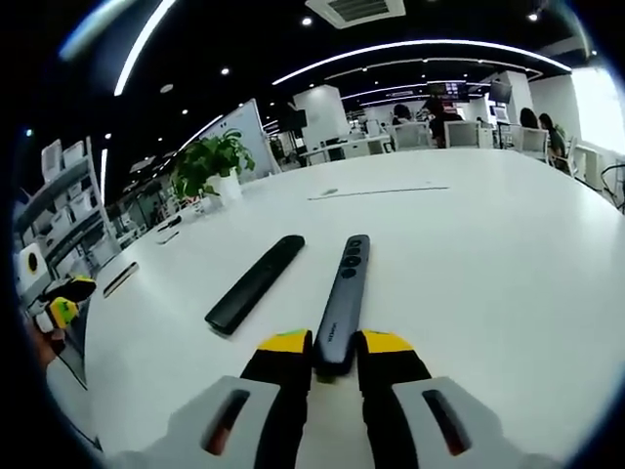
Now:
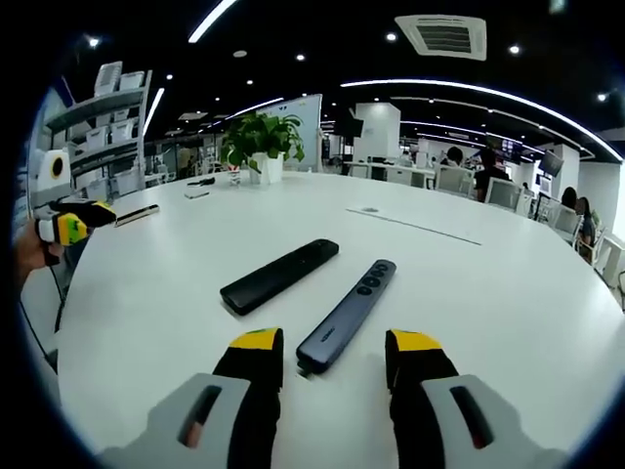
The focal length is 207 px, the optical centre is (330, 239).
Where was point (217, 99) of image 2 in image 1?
[160, 139]
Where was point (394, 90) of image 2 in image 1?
[325, 71]
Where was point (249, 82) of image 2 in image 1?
[184, 112]
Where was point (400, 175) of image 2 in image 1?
[357, 149]
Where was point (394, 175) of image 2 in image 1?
[350, 151]
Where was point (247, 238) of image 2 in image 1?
[221, 262]
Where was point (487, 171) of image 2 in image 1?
[439, 118]
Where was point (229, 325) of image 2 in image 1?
[223, 346]
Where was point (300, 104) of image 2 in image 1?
[237, 115]
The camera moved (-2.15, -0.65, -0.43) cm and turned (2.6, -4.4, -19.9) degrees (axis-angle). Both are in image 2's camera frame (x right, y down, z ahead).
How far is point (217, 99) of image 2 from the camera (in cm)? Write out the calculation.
In image 1: (160, 139)
Lens distortion: too large to triangulate
Depth by eye ≈ 385.4 cm
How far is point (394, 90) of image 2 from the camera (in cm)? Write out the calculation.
In image 1: (325, 71)
Lens distortion: too large to triangulate
Depth by eye ≈ 404.8 cm
